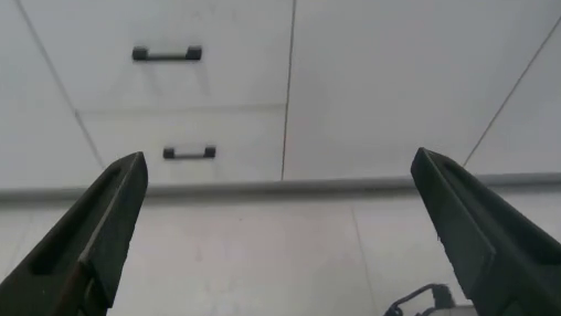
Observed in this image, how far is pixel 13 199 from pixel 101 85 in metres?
0.46

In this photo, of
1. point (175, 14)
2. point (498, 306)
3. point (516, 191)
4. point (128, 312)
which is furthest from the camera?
point (516, 191)

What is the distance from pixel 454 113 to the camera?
2.175 feet

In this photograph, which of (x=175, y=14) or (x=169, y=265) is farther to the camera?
(x=169, y=265)

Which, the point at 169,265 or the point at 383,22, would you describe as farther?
the point at 169,265

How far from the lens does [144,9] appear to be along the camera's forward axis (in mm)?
485

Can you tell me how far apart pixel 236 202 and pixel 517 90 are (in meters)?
0.58

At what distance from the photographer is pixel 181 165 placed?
0.71 m

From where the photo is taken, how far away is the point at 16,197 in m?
0.79

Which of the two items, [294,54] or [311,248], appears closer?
[294,54]

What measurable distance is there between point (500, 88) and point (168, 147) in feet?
1.93

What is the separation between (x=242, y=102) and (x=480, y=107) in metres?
0.41

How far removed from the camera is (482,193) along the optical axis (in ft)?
0.35

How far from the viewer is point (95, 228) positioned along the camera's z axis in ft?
0.29

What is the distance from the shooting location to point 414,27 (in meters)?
0.54

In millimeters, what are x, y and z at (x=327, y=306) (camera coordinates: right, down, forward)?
(91, 293, 704)

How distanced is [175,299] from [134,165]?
648 mm

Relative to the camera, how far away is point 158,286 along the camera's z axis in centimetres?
69.6

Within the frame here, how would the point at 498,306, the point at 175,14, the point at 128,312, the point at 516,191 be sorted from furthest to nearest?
the point at 516,191, the point at 128,312, the point at 175,14, the point at 498,306

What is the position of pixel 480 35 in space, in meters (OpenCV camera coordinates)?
(0.291, -0.177, 0.556)

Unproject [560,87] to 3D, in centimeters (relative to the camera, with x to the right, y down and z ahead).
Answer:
(46.9, -11.7, 64.6)

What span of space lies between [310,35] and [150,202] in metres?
0.54

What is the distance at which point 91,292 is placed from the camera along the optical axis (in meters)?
0.08
